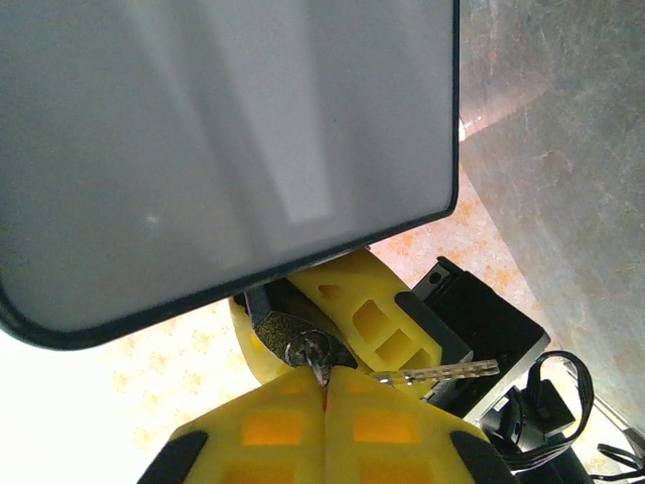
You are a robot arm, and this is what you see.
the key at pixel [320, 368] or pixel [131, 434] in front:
the key at pixel [320, 368]
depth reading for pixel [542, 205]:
36.3cm
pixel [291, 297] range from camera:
11.1cm
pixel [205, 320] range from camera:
77.8cm
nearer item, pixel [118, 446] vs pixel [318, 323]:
pixel [318, 323]
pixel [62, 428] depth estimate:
63.4cm
